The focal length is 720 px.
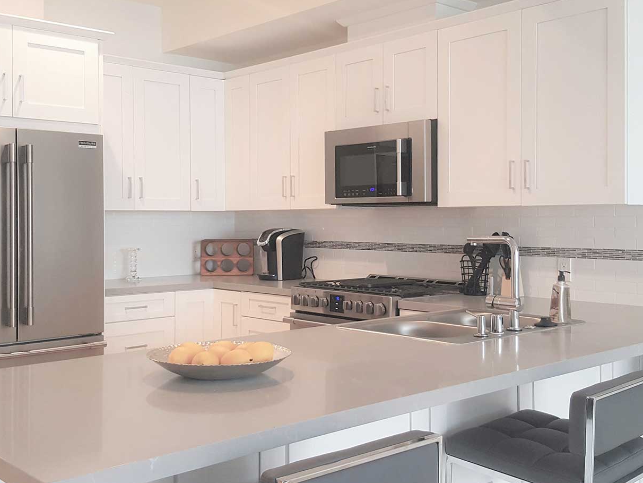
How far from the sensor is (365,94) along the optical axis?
395cm

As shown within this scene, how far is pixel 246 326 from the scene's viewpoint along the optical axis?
176 inches

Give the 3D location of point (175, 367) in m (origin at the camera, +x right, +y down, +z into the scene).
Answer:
(-0.34, 0.30, 1.71)

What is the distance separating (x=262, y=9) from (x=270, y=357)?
10.1ft

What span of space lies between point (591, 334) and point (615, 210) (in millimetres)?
1087

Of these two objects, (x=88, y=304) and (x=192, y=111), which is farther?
(x=192, y=111)

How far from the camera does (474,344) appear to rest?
2262 millimetres

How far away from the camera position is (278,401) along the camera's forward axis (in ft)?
5.11

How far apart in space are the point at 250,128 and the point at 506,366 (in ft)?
10.5

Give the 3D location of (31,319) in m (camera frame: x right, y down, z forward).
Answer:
(-1.47, 0.39, 3.68)

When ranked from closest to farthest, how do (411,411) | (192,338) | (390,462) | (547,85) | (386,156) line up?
(390,462) → (411,411) → (547,85) → (386,156) → (192,338)

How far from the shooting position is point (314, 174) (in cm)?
433

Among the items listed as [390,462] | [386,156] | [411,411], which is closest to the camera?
[390,462]

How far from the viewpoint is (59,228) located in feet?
12.4

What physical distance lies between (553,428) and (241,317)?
2.69 m

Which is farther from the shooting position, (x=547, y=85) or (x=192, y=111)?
(x=192, y=111)

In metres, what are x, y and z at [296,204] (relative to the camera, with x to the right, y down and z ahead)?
(-0.16, -0.23, 4.47)

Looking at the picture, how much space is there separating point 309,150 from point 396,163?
2.61 ft

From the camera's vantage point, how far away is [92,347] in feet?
12.9

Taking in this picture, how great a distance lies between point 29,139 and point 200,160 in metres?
1.38

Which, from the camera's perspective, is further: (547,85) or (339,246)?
(339,246)

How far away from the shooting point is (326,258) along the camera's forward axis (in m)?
4.86

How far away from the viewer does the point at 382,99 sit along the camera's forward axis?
387cm
